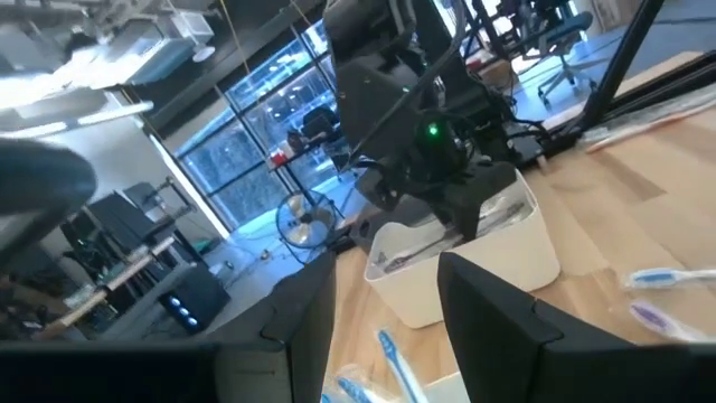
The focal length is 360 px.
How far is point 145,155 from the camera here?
4603mm

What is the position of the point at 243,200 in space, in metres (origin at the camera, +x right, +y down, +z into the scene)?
(-1.579, -0.054, 4.891)

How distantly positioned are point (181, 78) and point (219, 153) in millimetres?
1009

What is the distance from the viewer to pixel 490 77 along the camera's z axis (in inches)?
66.32

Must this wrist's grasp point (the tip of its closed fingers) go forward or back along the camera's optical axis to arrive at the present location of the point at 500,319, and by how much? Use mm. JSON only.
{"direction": "back", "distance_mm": 40}

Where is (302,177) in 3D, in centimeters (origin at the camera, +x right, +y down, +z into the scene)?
(-68.8, -32.7, 432.9)

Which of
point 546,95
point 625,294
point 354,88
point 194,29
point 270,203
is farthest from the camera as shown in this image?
point 270,203

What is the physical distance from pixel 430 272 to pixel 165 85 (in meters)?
5.110

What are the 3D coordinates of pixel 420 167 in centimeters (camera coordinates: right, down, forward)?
(5.7, -3.6, 34.7)

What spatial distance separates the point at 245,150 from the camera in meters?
4.657

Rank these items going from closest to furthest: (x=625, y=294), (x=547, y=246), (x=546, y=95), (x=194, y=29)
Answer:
1. (x=625, y=294)
2. (x=547, y=246)
3. (x=546, y=95)
4. (x=194, y=29)

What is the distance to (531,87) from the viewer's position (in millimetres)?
3408

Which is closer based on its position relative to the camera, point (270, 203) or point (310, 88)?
point (310, 88)

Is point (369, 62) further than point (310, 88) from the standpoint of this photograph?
No

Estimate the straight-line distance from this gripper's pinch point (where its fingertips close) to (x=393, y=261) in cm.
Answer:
30.9

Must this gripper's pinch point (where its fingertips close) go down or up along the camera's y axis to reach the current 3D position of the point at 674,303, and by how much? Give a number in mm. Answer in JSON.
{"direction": "down", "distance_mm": 56}

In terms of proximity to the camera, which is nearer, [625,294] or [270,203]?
[625,294]

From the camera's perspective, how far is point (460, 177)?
0.331 m

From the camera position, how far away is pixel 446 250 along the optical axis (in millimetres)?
377

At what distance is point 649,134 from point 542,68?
3.390m

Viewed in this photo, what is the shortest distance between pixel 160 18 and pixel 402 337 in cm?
441.3

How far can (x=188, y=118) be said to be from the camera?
4.620 meters

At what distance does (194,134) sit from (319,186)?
6.062ft

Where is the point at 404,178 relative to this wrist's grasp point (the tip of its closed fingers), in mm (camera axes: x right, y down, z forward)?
(32, -44, 236)

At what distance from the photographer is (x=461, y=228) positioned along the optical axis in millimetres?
375

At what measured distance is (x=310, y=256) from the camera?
3373mm

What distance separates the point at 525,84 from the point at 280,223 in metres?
2.689
